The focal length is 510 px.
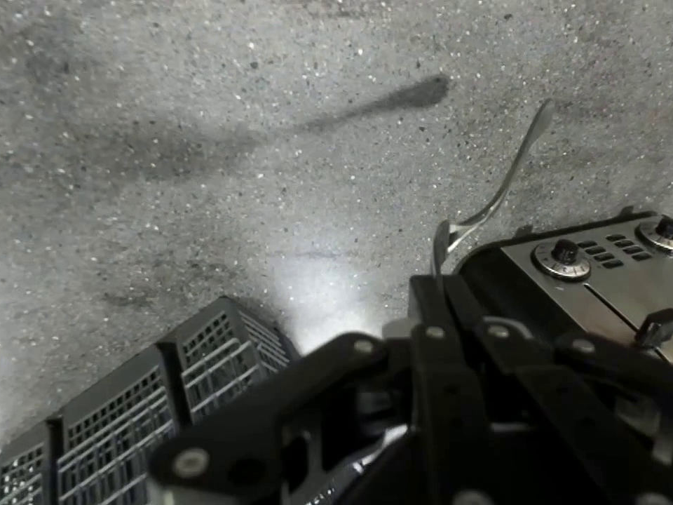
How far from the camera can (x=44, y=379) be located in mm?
364

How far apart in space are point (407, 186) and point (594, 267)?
20.6cm

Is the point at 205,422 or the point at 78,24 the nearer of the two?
the point at 205,422

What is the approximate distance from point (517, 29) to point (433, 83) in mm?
66

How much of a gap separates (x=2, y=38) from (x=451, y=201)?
12.42 inches

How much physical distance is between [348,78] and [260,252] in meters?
0.137

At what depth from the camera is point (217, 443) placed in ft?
0.293

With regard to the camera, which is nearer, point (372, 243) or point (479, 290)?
point (372, 243)

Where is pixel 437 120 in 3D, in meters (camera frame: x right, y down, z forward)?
(0.072, -0.094, 0.365)

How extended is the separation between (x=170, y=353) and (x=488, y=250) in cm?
29.4

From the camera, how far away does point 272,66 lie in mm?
293

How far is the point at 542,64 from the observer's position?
371 millimetres

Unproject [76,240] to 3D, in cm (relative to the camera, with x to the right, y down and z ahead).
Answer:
(-15.6, -0.7, 31.0)

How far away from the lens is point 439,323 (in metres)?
0.133

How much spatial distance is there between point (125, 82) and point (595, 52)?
33.2 centimetres

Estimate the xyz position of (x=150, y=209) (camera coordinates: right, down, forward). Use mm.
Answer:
(-114, -27, 318)

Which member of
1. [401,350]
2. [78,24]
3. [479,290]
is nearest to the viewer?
[401,350]

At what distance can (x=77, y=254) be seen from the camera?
31.6 centimetres

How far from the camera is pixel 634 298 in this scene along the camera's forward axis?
43.6cm

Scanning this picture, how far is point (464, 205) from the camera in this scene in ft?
1.425

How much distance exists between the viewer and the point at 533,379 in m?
0.100

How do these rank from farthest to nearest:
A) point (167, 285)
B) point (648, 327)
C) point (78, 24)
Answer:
point (648, 327), point (167, 285), point (78, 24)
